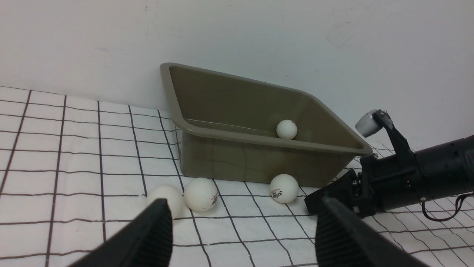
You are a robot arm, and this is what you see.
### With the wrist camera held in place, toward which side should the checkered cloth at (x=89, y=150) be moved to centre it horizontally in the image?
Right

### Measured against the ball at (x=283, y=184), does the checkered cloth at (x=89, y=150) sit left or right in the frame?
Left

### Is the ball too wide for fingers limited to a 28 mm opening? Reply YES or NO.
YES

